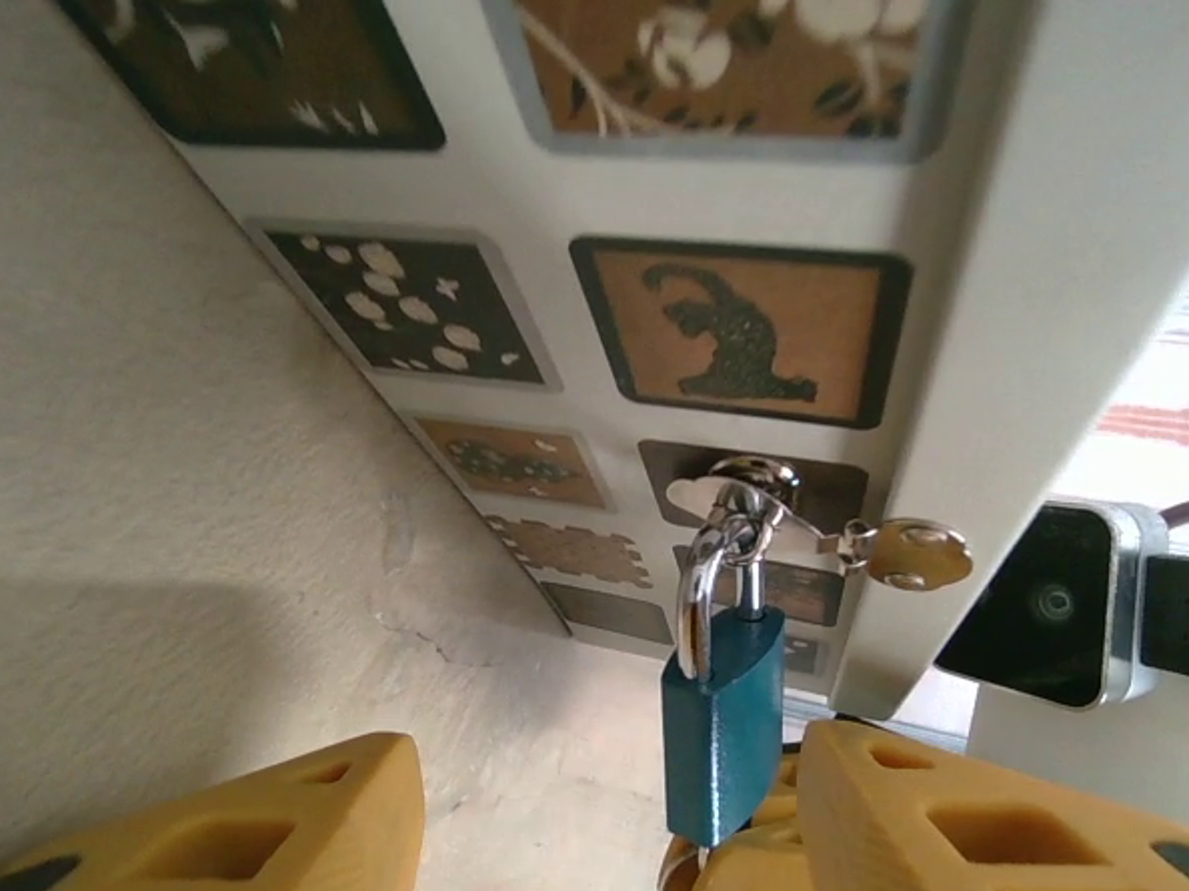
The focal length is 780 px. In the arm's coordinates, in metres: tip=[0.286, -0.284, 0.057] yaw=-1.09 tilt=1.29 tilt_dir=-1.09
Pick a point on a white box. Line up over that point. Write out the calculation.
White box: pixel (1025, 301)
Where the gripper would land: (303, 690)
Offset right in the image ~ -0.001 m
Offset up in the image ~ 0.058 m
Image right, in the arm's axes = (cos(yaw), sin(yaw)) = (cos(-1.09), sin(-1.09)) = (0.462, -0.887)
Image up, in the arm's axes = (-sin(yaw), cos(yaw)) = (0.887, 0.462)
Move = offset right * image right + offset up * image up = -0.001 * (0.462, -0.887) + 0.058 * (0.887, 0.462) = (0.051, 0.028) m
New position = tip + move = (0.286, -0.284) + (0.051, 0.028) = (0.337, -0.256) m
Distance to move = sqrt(0.051**2 + 0.028**2) = 0.058 m
Lined up before moving (within 0.02 m)? 0.058 >= 0.02, so no
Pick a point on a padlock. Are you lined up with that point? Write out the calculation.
Padlock: pixel (721, 731)
Where the gripper would land: (303, 690)
Offset right in the image ~ 0.009 m
Offset up in the image ~ 0.001 m
Image right, in the arm's axes = (cos(yaw), sin(yaw)) = (cos(-1.09), sin(-1.09)) = (0.462, -0.887)
Image up, in the arm's axes = (-sin(yaw), cos(yaw)) = (0.887, 0.462)
Move = offset right * image right + offset up * image up = 0.009 * (0.462, -0.887) + 0.001 * (0.887, 0.462) = (0.005, -0.008) m
New position = tip + move = (0.286, -0.284) + (0.005, -0.008) = (0.291, -0.292) m
Distance to move = sqrt(0.005**2 + (-0.008)**2) = 0.009 m
Lined up (within 0.02 m)? 0.009 < 0.02, so yes
